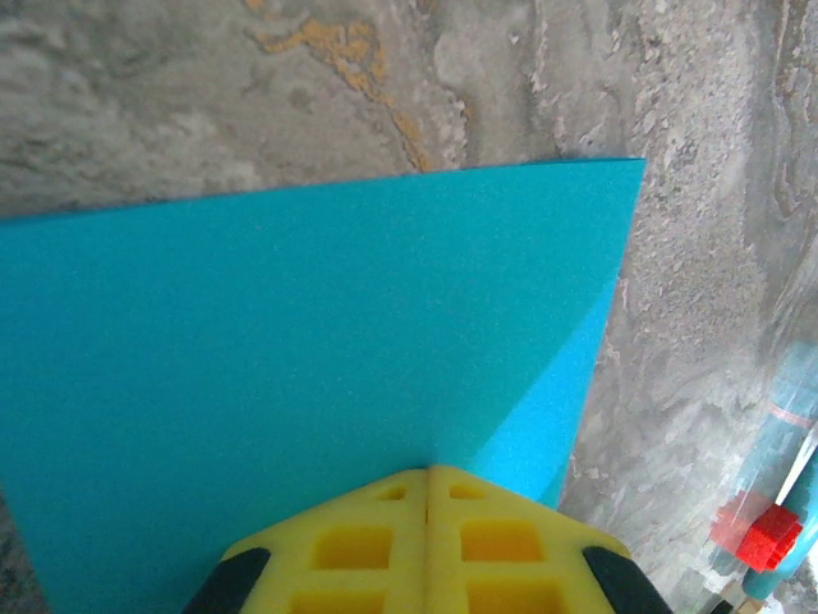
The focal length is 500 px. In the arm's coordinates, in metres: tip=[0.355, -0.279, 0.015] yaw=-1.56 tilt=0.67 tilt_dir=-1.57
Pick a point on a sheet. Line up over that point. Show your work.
Sheet: pixel (294, 358)
Going straight down, the gripper lands at: (421, 496)
Error right in the image ≈ -0.021 m
Error up in the image ≈ 0.039 m
Image right, in the arm's axes = (cos(yaw), sin(yaw)) = (cos(-1.56), sin(-1.56)) = (0.011, -1.000)
Image up, in the arm's axes = (-sin(yaw), cos(yaw)) = (1.000, 0.011)
Move = error right * image right + error up * image up = -0.021 * (0.011, -1.000) + 0.039 * (1.000, 0.011) = (0.039, 0.021) m
New position = tip + move = (0.355, -0.279) + (0.039, 0.021) = (0.394, -0.258) m
Length of the move = sqrt(0.039^2 + 0.021^2) = 0.044 m
Lined up before moving (within 0.02 m)? 0.044 >= 0.02, so no
